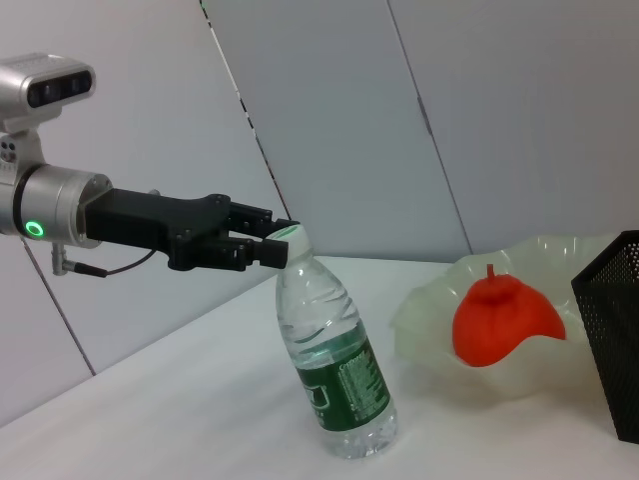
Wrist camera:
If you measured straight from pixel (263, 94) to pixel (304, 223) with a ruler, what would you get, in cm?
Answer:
22.9 cm
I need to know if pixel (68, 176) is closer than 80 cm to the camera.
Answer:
yes
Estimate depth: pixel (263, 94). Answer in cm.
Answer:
96.0 cm
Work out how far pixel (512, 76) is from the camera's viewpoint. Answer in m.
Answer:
0.597 m
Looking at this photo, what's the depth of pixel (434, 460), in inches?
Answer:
16.6 in
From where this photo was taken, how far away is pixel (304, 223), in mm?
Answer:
1049 mm
